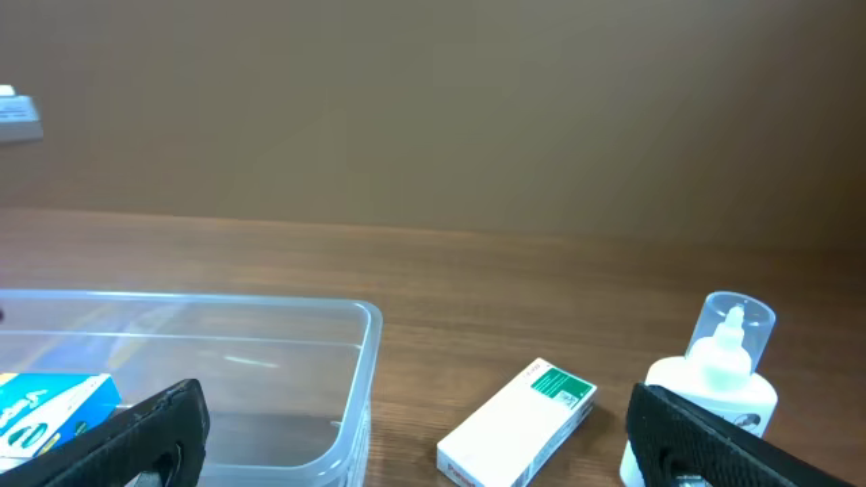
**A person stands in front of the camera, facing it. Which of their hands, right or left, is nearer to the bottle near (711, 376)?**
Left.

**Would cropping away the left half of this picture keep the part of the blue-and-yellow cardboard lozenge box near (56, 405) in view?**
No.

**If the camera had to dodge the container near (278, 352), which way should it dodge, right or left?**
Right.

